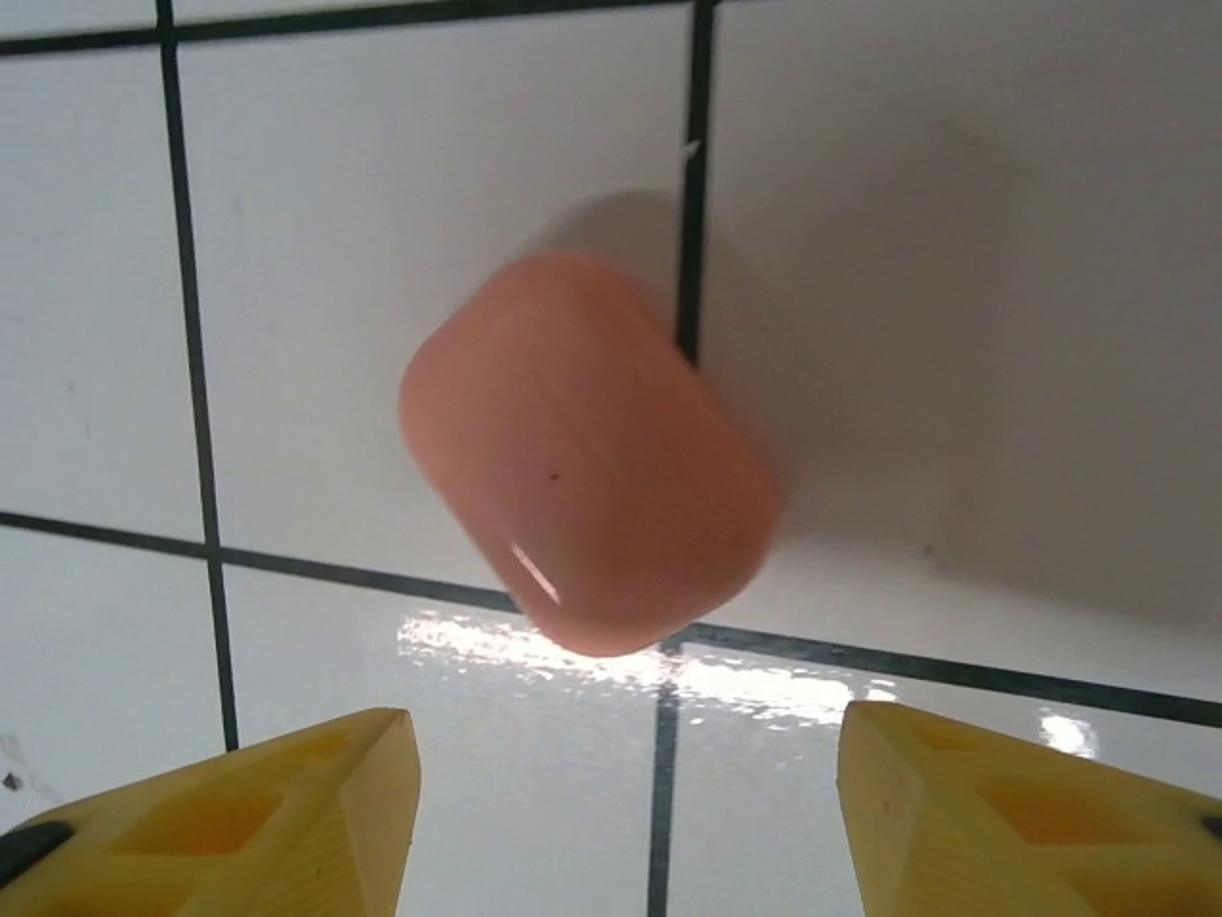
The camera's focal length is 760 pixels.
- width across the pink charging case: 58 mm.
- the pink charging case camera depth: 107 mm.
